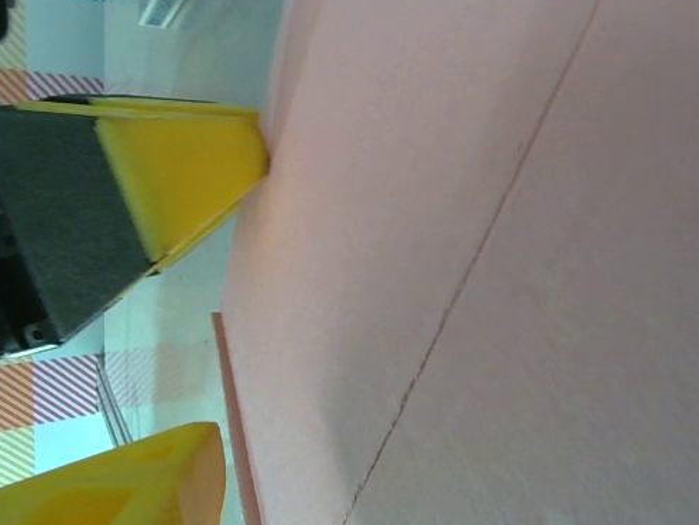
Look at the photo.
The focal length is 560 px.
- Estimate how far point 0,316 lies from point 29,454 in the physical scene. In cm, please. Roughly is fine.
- Roughly 70 cm
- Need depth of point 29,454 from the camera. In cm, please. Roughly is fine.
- Roughly 72 cm
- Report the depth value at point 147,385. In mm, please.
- Roughly 473 mm
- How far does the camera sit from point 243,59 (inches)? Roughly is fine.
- Roughly 10 in
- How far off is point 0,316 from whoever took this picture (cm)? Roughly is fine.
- Roughly 14 cm
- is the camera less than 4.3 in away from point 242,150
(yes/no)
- No
